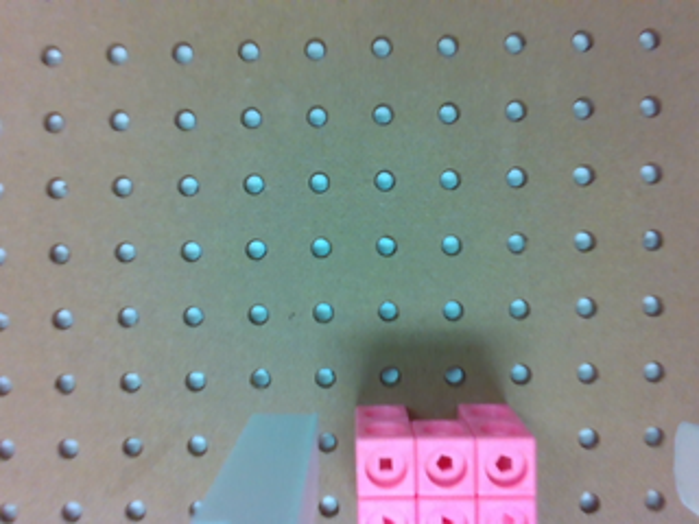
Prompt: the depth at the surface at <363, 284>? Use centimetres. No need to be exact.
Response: 26 centimetres from the camera.

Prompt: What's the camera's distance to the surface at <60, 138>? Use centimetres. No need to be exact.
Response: I'd say 26 centimetres.

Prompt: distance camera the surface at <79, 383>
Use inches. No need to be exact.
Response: It's about 10 inches away.

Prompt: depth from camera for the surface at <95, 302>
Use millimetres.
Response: Looks like 261 millimetres.

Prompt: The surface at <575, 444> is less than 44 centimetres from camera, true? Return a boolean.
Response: True

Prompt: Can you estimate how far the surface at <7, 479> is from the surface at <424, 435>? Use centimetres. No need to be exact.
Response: About 17 centimetres, straight-line.

